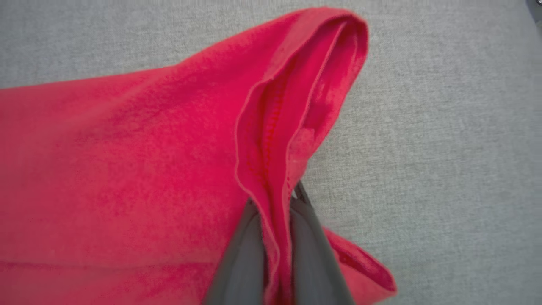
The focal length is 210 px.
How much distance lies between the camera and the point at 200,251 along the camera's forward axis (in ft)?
0.337

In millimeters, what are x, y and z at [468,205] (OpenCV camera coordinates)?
(115, 31, 116)

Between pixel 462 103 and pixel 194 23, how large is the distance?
0.573 feet

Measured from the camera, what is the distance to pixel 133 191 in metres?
0.107

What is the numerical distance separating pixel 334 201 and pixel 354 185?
0.57 inches

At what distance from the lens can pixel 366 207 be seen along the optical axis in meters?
0.116

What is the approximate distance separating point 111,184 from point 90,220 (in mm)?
20

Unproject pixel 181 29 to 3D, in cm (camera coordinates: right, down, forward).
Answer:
(-5.6, -7.7, 12.9)

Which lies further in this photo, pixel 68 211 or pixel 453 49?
pixel 453 49

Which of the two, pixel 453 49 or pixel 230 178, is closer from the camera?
pixel 230 178

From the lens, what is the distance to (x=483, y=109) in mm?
124

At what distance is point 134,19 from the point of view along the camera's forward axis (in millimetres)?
130

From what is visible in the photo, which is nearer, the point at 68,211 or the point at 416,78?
the point at 68,211

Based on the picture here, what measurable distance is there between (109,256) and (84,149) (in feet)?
0.187

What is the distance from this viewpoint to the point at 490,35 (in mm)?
133

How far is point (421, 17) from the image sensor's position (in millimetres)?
133

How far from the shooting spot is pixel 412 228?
0.378 feet

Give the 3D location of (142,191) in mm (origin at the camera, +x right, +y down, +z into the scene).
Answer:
(-67, 21, 107)

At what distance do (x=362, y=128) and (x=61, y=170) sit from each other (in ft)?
0.549

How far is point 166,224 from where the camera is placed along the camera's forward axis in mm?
104

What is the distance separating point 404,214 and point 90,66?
20.8 cm
